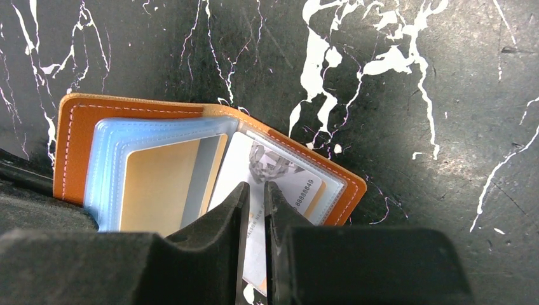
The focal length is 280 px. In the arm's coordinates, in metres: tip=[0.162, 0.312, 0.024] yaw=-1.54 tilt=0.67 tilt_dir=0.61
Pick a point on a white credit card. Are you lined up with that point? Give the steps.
White credit card: at (286, 184)
Spot straight below the gripper: (258, 185)
Offset right in the picture: about 0.016 m
Offset up in the picture: about 0.003 m
Picture right, in the arm's axes = (cos(yaw), sin(yaw)) = (cos(-1.54), sin(-1.54)) = (0.031, -1.000)
Picture up, in the arm's axes = (-sin(yaw), cos(yaw)) = (1.000, 0.031)
Move = offset right * picture right + offset up * picture up = 0.016 * (0.031, -1.000) + 0.003 * (1.000, 0.031) = (0.003, -0.016) m
Goal = tip + move = (0.162, 0.312) + (0.003, -0.016) = (0.165, 0.296) m
Distance to move = sqrt(0.003^2 + (-0.016)^2) = 0.016 m
Lined up (within 0.02 m)? 0.016 < 0.02, so yes
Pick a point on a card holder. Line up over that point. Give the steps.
Card holder: at (76, 127)
Spot straight below the gripper: (258, 185)
Offset right in the picture: about -0.043 m
Offset up in the picture: about 0.042 m
Picture right, in the arm's axes = (cos(yaw), sin(yaw)) = (cos(-1.54), sin(-1.54)) = (0.031, -1.000)
Picture up, in the arm's axes = (-sin(yaw), cos(yaw)) = (1.000, 0.031)
Move = offset right * picture right + offset up * picture up = -0.043 * (0.031, -1.000) + 0.042 * (1.000, 0.031) = (0.041, 0.044) m
Goal = tip + move = (0.162, 0.312) + (0.041, 0.044) = (0.203, 0.356) m
Distance to move = sqrt(0.041^2 + 0.044^2) = 0.060 m
Already lined up (within 0.02 m)? 0.060 >= 0.02, so no
